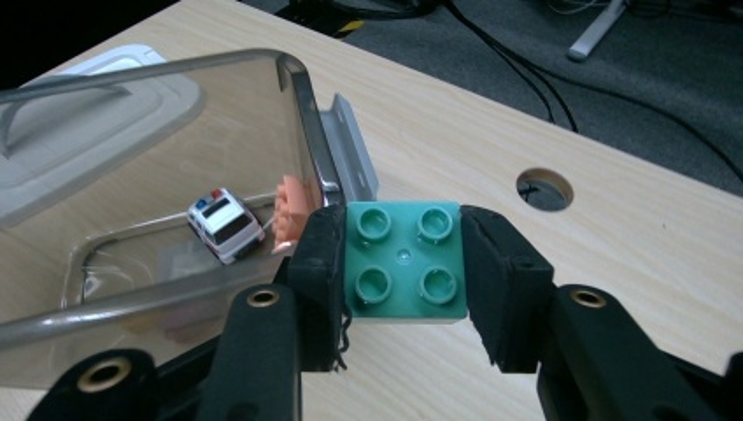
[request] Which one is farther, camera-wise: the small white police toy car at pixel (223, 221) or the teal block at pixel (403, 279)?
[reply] the small white police toy car
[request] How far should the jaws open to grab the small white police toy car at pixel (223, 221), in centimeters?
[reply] 5.0 cm
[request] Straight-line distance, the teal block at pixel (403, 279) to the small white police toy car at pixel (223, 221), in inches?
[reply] 8.3 in
